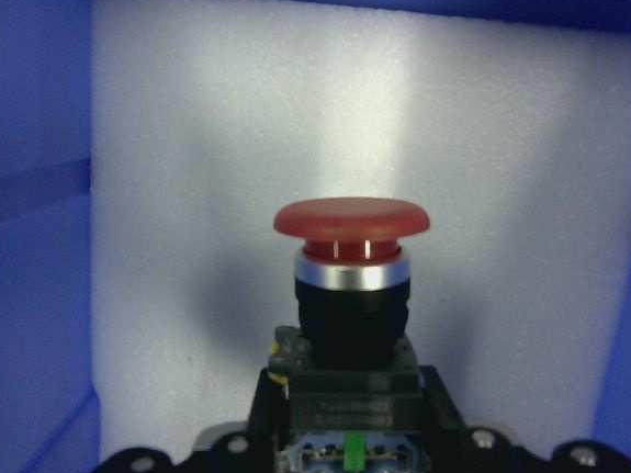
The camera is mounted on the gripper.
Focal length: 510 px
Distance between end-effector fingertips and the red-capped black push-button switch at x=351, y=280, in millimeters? Around 51 millimeters, I'd say.
